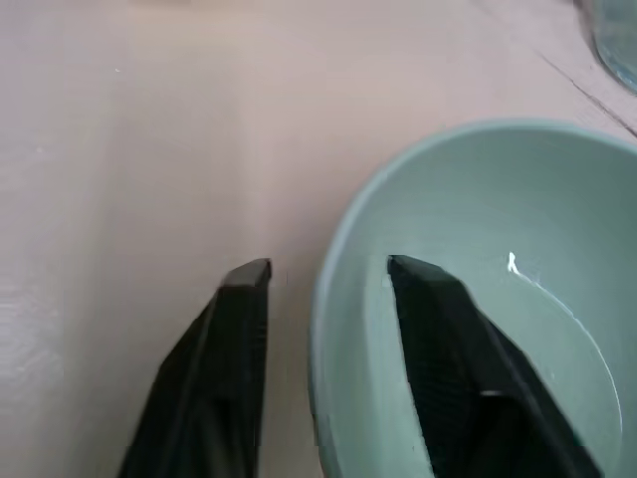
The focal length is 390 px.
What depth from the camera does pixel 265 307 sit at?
0.280ft

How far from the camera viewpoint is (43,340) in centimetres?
11.7

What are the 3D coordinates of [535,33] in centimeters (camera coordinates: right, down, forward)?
(13.0, -12.0, 22.6)

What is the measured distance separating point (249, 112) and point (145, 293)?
0.281ft

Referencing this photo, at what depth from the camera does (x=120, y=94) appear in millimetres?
158

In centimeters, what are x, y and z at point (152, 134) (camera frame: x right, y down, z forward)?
(-6.4, -4.1, 15.5)

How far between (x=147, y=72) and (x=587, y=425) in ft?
0.676

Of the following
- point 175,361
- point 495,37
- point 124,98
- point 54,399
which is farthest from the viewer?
point 495,37

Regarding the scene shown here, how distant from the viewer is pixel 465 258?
0.416 ft

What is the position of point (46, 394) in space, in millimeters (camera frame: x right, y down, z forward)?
(-76, 45, 111)

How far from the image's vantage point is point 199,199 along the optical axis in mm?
150

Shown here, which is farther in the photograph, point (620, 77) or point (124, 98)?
point (620, 77)

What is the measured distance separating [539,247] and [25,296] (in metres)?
0.167

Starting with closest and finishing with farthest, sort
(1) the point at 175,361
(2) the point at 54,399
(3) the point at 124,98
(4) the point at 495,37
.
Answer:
(1) the point at 175,361 → (2) the point at 54,399 → (3) the point at 124,98 → (4) the point at 495,37

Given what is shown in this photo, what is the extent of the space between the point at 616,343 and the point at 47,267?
187 mm

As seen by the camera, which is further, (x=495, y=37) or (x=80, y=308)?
(x=495, y=37)

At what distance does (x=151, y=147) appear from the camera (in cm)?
15.3

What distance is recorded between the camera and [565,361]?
0.128 m

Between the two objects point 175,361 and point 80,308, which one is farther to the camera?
point 80,308

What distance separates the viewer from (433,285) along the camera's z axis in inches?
2.98

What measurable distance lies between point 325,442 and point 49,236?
0.392ft

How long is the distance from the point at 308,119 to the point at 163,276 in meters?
0.088

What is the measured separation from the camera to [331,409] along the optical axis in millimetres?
69
